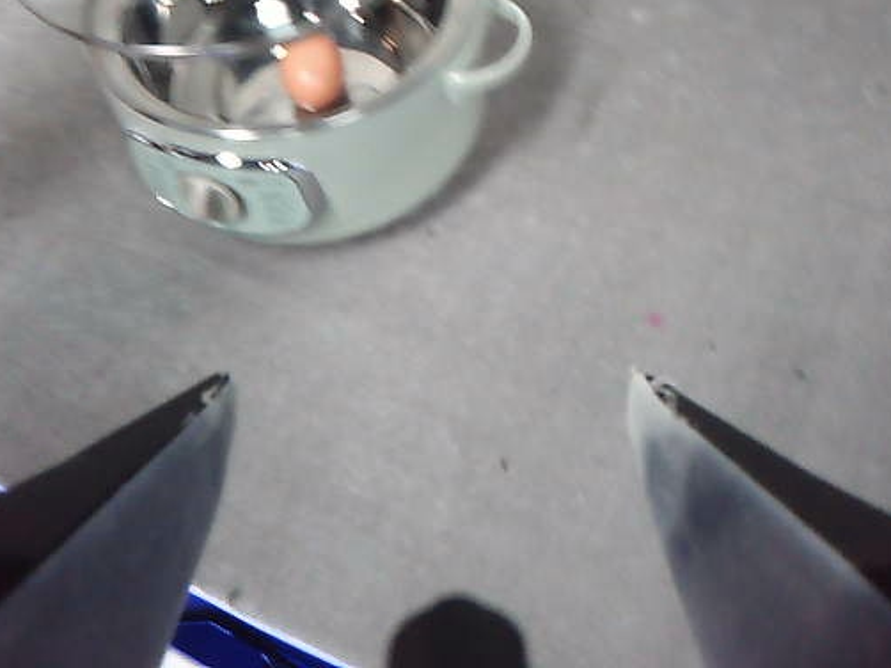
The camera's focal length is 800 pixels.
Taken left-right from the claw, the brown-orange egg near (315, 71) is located 8.4 centimeters to the left.
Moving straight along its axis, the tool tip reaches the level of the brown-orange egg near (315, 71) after 40.2 centimeters.
